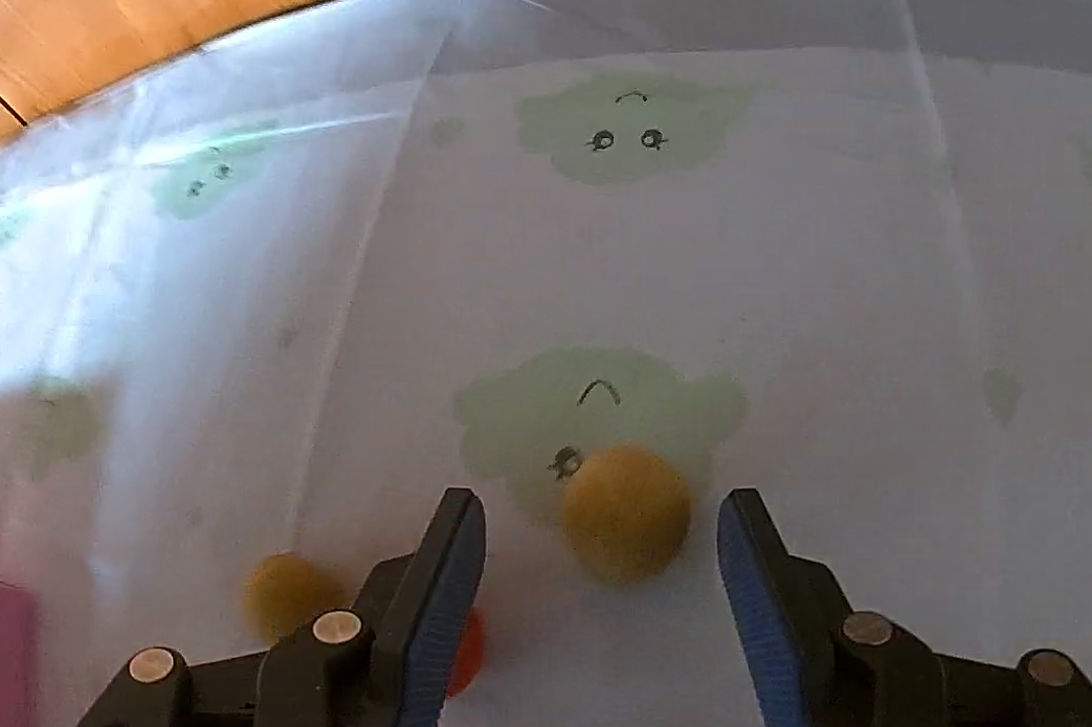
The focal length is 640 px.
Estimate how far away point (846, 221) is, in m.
0.154
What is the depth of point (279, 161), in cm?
20.8
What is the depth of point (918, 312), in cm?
14.0
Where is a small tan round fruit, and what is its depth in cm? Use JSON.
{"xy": [627, 497], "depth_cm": 11.9}
